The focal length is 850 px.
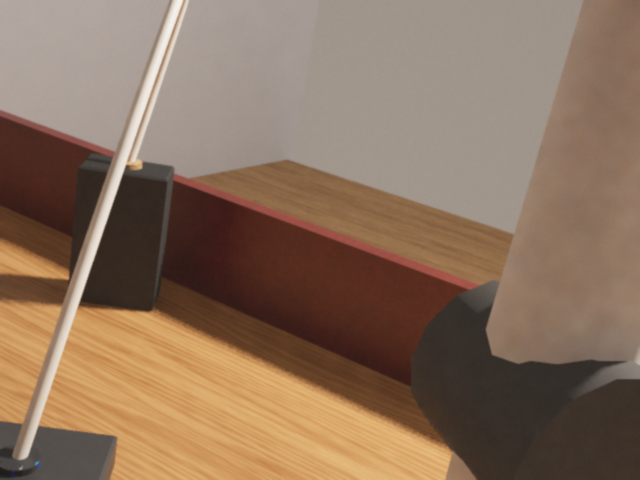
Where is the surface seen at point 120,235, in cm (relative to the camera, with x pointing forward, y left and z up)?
(82.3, 19.3, 0.4)

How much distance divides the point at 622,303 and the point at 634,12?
12.7cm

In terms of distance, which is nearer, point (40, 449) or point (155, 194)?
point (40, 449)

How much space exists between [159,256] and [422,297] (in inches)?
10.32

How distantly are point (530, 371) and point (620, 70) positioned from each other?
14.1 cm

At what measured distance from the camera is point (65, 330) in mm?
559

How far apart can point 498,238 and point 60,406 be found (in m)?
3.99

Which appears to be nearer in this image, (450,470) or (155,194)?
(450,470)

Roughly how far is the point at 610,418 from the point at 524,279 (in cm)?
7.3

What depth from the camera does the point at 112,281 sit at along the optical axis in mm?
839

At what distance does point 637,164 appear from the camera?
0.36 metres

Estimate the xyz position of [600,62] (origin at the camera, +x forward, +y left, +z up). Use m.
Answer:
(0.366, -0.120, 0.076)

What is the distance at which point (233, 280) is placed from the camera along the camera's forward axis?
2.910 ft

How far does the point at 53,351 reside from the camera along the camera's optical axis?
21.87 inches

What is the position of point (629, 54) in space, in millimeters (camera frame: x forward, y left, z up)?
(356, -129, 78)

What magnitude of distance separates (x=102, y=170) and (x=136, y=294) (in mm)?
129

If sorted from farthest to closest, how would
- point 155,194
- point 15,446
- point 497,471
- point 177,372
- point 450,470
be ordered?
point 155,194 → point 177,372 → point 15,446 → point 450,470 → point 497,471

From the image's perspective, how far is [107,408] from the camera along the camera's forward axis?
67.7 cm

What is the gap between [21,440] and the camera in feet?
1.79

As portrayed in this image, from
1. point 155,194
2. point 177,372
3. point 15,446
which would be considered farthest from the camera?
point 155,194

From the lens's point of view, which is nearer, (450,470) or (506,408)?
(506,408)

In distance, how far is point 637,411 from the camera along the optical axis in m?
0.39

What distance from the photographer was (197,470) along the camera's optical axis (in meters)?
0.62
